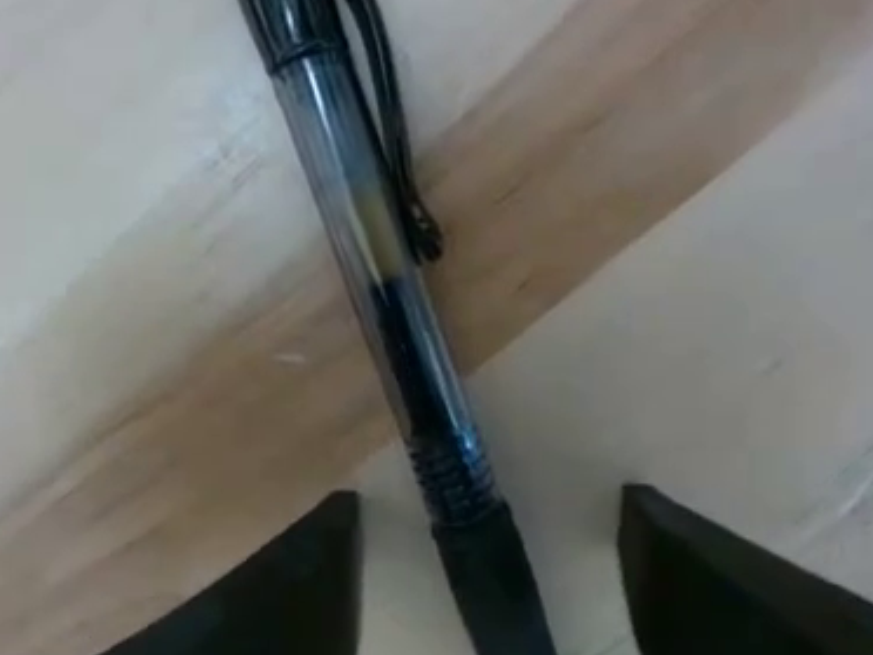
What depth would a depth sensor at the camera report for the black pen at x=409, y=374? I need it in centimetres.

Close to 8.6 cm.

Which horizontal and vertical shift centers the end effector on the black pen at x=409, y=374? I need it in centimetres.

Needs 1.1 cm left and 2.8 cm up to point at the black pen at x=409, y=374.

